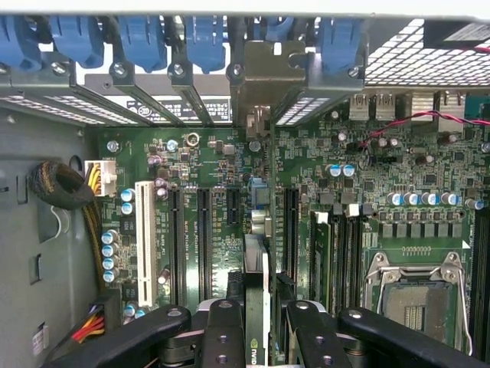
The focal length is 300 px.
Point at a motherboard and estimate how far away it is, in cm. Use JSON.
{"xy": [368, 192], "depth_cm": 21.9}
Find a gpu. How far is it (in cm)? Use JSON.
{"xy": [259, 260], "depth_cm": 12.8}
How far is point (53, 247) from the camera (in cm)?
17.2
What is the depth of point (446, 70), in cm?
15.1
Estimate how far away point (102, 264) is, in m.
0.213
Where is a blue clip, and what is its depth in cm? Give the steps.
Position in the image: (203, 38)
Opposite edges: (186, 45), (223, 43)
Span in the image = √((223 - 186)² + (45 - 43)²) = 37 px
Real span ≈ 1.2 cm
Depth = focal length × real span / span in the image = 300 × 1.2 / 37 = 9.7 cm
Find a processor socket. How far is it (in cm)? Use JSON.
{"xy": [416, 294], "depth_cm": 22.4}
